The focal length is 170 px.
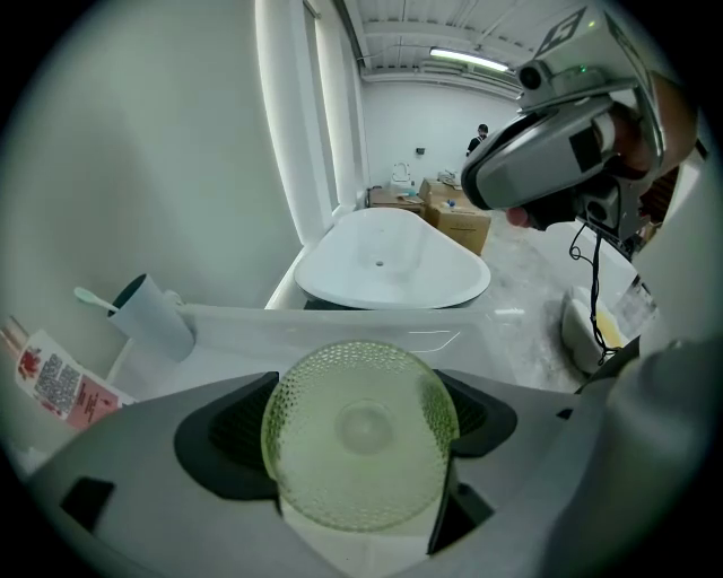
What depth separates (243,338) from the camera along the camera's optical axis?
21.8 cm

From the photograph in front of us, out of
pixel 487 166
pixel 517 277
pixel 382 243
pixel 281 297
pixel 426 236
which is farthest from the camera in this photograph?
pixel 517 277

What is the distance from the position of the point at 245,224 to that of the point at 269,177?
0.302 meters

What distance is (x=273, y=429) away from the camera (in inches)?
2.79

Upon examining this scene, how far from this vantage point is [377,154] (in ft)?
9.554

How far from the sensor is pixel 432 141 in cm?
269.8

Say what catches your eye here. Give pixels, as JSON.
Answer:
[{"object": "pale green dimpled glass dish", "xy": [359, 435]}]

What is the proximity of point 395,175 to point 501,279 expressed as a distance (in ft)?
9.236

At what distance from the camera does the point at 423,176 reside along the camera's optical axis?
3.230 m

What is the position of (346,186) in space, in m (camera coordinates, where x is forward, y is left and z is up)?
(1.639, 0.153, 1.093)

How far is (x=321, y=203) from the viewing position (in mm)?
968

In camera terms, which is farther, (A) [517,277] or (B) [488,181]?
(A) [517,277]

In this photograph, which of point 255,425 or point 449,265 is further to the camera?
point 449,265

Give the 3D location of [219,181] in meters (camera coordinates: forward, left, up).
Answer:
(0.420, 0.477, 0.369)

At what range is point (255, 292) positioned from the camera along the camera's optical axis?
662mm

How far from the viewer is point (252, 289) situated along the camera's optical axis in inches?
25.13

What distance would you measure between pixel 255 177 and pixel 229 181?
161mm

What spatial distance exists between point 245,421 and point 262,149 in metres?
0.978
